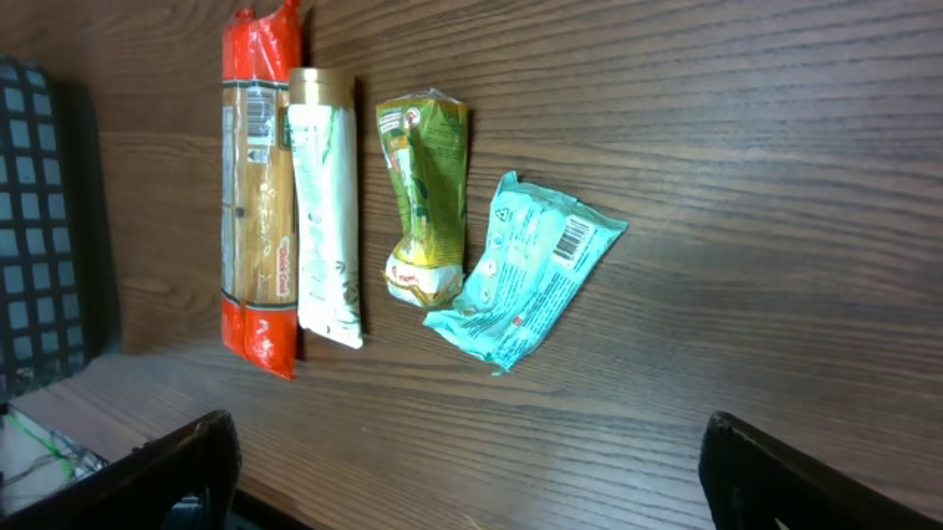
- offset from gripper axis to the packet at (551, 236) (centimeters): right 5.0, down 3.4
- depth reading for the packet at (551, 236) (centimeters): 28.9
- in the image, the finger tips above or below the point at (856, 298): below
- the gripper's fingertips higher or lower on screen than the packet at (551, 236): lower
